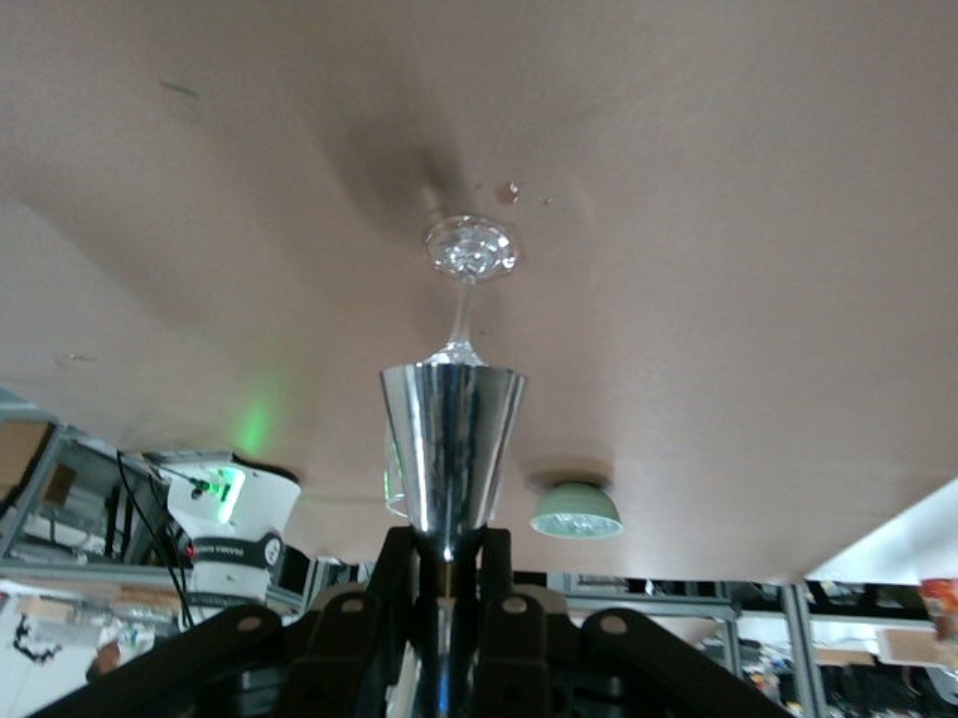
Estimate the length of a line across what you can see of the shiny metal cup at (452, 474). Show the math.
Real span ≈ 4.9 cm
Edge pixels: (452, 364), (452, 561)
Span in pixels = 561 - 364 = 197 px
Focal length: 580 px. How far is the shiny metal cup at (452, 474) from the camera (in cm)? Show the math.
Depth = focal length * real span / span in pixels = 580 * 4.9 / 197 = 14.4 cm
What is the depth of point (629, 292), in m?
0.46
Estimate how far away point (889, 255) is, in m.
0.40
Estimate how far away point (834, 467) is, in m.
0.74
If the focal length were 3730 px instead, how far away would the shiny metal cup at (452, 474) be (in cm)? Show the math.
Depth = focal length * real span / span in pixels = 3730 * 4.9 / 197 = 92.8 cm
